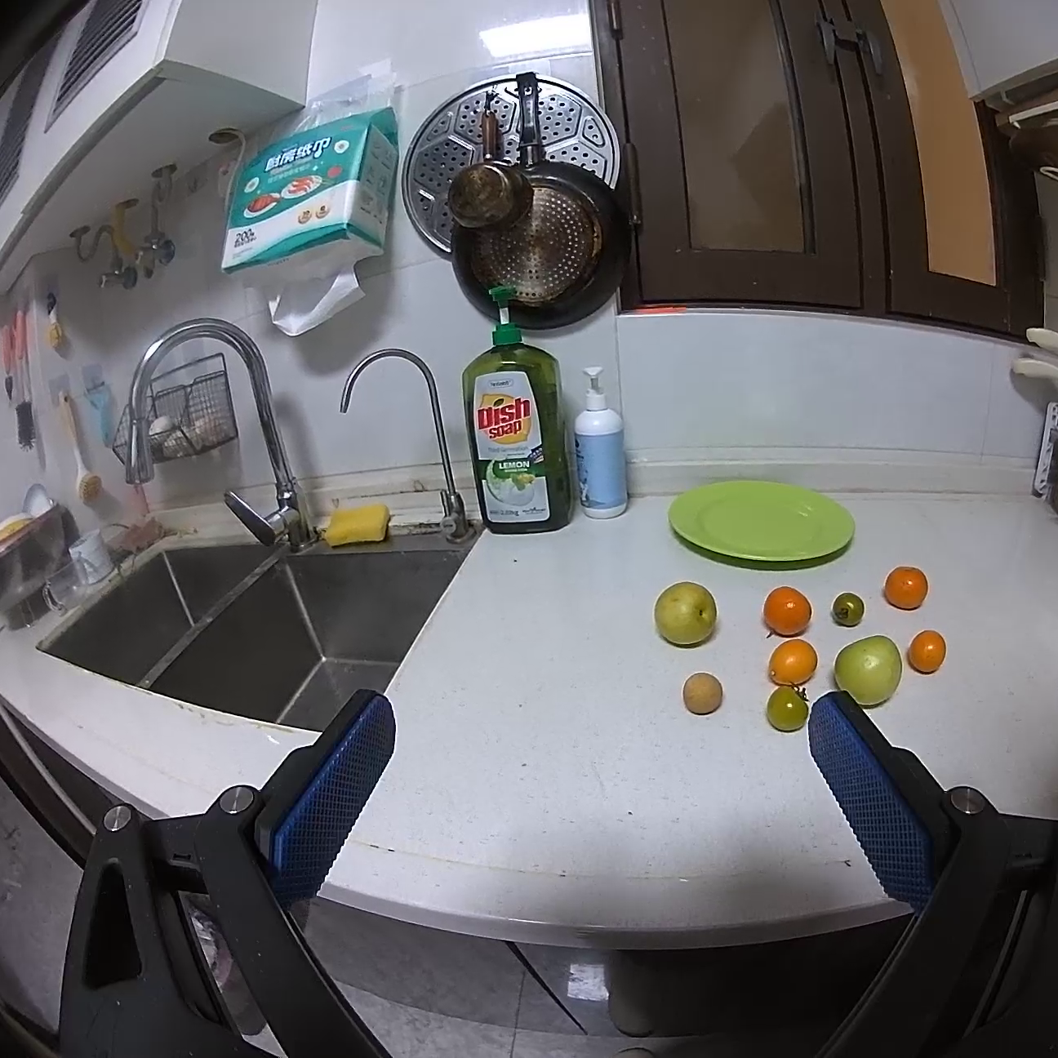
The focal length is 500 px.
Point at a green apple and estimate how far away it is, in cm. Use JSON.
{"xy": [686, 610], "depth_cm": 37.2}
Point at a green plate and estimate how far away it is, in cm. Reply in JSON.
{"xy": [740, 517], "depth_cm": 59.1}
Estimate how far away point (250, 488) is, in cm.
74.2
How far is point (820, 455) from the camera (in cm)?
65.1
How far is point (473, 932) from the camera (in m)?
0.205
